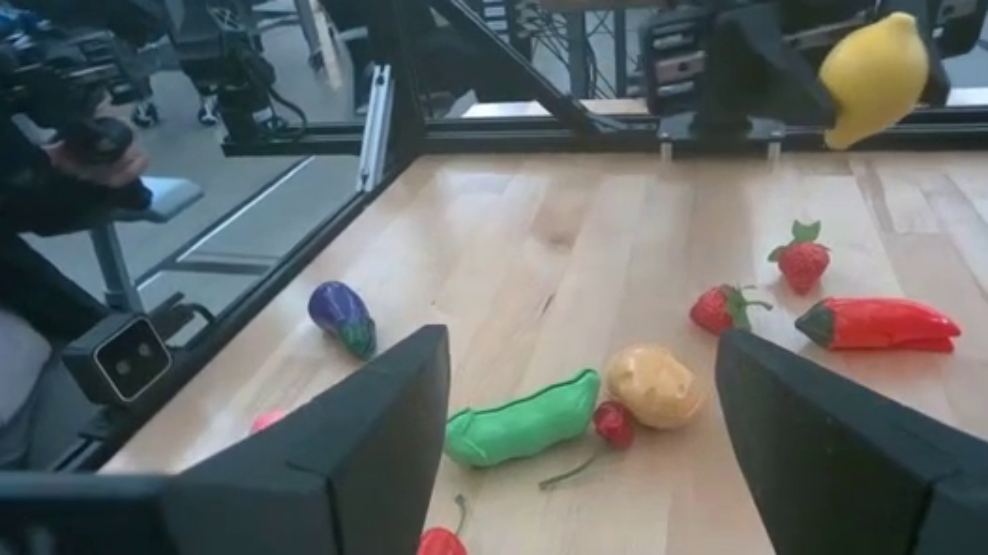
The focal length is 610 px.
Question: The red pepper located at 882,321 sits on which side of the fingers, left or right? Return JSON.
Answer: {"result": "right"}

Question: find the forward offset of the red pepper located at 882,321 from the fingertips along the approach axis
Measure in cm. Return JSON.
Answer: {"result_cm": 22.5}

